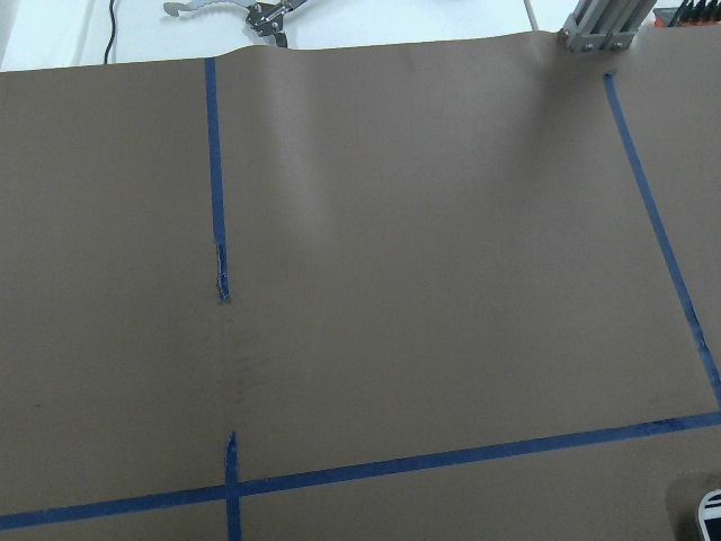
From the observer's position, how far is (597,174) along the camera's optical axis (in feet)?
1.640

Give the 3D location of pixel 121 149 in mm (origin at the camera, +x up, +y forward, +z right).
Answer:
(115, 485, -222)

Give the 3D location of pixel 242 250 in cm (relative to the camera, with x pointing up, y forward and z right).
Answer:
(2.0, 45.6, -10.3)

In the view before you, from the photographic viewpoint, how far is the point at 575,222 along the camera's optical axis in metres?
0.481

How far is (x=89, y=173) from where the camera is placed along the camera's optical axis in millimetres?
475

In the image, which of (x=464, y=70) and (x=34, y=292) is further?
(x=464, y=70)

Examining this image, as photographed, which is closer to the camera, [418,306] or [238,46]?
[418,306]

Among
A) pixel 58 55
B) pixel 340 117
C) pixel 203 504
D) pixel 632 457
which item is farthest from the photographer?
pixel 58 55

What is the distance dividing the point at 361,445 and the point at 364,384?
0.047 m

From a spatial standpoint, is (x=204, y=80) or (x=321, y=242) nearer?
(x=321, y=242)

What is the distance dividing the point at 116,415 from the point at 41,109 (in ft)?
0.992

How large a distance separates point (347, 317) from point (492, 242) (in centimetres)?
14.8

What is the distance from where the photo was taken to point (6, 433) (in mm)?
396

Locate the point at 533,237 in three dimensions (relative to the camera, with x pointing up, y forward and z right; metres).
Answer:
(0.033, 0.475, 0.156)

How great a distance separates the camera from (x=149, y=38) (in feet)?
2.147

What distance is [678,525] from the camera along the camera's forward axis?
39.7 cm

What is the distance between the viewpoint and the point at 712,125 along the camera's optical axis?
0.526 m

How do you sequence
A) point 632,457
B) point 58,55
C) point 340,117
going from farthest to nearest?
point 58,55, point 340,117, point 632,457

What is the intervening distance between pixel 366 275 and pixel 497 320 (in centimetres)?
11.8

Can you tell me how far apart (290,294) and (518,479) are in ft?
0.766

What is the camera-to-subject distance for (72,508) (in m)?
0.381

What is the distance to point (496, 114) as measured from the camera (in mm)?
518
